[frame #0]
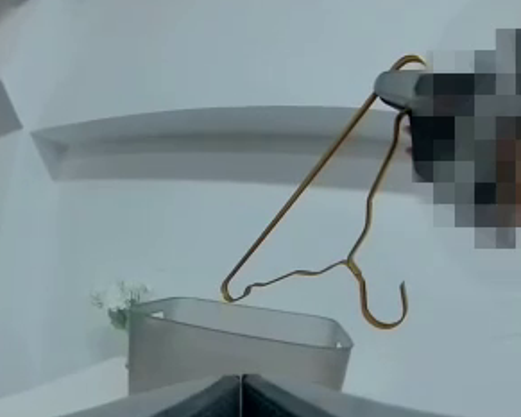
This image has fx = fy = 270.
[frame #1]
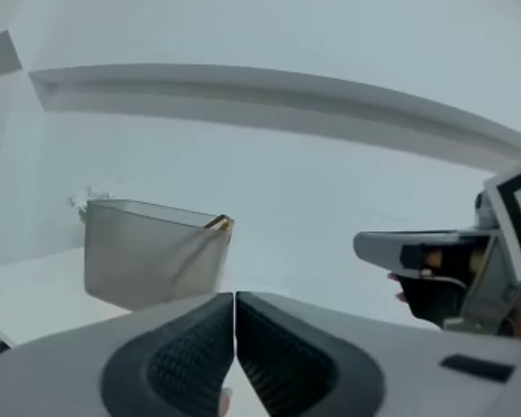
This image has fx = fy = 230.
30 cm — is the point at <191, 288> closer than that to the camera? no
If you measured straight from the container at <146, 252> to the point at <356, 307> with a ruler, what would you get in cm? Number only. 78.0
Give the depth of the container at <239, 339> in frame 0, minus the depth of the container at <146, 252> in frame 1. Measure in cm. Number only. -12.9
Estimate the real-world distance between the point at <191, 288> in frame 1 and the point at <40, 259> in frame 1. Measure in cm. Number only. 53.9
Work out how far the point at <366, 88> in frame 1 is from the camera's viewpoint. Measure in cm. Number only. 68.0
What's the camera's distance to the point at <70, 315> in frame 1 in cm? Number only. 38.1
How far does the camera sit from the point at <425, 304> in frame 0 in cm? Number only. 64.6
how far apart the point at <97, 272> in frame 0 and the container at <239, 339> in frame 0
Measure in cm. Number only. 73.9
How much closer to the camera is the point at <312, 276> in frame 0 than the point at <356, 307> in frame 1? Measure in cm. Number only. 14.4
